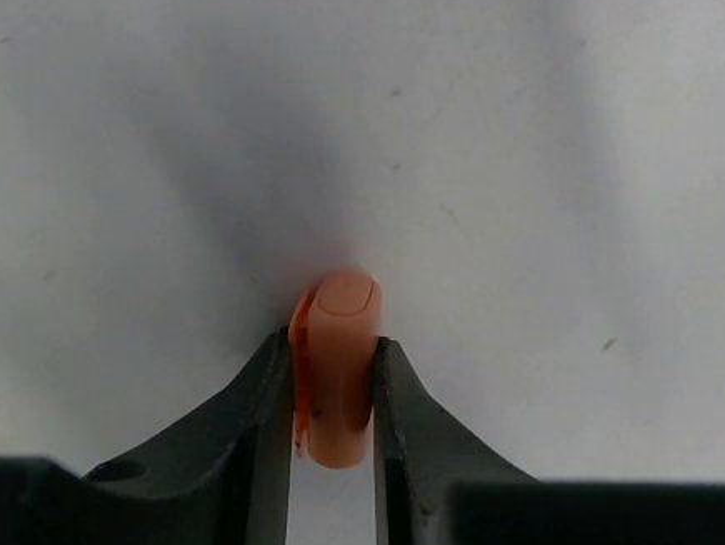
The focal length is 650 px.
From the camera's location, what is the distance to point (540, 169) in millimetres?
153

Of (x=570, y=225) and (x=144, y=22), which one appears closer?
(x=144, y=22)

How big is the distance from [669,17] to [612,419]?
0.408 feet

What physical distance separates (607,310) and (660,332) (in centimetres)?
2.7

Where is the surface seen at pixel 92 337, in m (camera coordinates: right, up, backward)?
(-0.055, -0.013, -0.133)

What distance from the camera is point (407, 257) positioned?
0.498 ft

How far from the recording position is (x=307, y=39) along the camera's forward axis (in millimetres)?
120

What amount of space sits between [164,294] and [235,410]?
4.4 cm

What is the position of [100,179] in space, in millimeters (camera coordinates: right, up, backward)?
(-48, 17, -119)

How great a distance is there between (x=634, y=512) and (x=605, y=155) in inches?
5.44

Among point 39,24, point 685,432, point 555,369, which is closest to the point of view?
point 39,24

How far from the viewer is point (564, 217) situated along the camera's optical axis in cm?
16.3

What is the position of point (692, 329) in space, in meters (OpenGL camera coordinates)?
(0.103, -0.018, -0.203)

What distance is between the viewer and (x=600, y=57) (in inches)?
5.68

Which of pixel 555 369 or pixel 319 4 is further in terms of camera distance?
pixel 555 369

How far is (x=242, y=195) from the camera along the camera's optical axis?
0.130 m

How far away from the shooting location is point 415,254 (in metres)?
0.152

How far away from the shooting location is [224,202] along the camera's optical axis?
0.130 meters

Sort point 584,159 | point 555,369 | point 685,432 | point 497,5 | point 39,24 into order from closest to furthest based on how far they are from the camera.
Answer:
point 39,24 → point 497,5 → point 584,159 → point 555,369 → point 685,432

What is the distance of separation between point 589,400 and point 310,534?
17.4 centimetres

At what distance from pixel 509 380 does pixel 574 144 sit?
6.9 centimetres

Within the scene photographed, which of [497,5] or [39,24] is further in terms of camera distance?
[497,5]

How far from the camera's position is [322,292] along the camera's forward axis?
13.9cm
